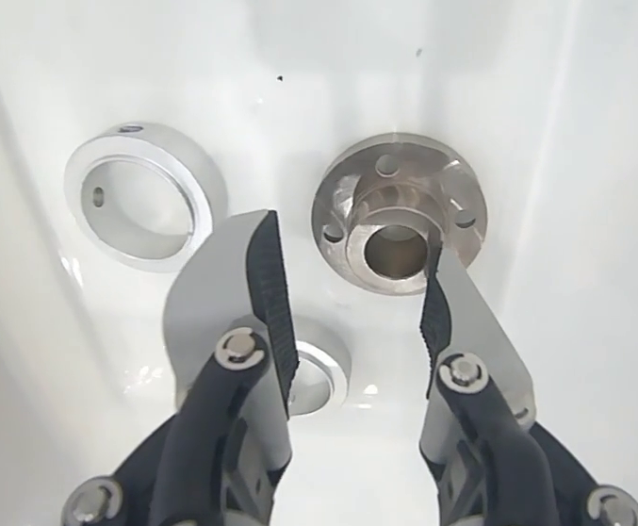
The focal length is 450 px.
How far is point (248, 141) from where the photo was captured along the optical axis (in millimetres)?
144

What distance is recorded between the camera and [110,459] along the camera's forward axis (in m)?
0.265

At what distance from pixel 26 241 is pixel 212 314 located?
12.0 centimetres

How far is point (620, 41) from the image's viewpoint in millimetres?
112

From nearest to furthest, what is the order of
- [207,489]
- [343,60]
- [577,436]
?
[207,489] < [343,60] < [577,436]

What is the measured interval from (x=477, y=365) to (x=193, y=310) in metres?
0.065

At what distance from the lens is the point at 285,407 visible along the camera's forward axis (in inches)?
4.12

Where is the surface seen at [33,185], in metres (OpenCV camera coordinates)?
(-0.103, -0.028, 0.166)

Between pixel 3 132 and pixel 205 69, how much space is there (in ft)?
0.258

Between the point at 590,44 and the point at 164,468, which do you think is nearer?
the point at 164,468

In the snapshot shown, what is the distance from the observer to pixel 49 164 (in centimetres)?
16.0

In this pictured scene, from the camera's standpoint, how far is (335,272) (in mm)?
154

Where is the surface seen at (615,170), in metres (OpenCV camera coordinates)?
(0.091, -0.029, 0.131)

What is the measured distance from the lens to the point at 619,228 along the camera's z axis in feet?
0.462

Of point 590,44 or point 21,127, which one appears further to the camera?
point 21,127

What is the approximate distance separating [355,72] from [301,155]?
0.031 m

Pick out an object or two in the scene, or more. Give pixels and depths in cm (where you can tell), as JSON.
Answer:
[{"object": "plain ring collar", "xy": [144, 198]}, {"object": "flanged hub", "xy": [399, 222], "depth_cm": 13.2}]

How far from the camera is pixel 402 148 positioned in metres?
0.132
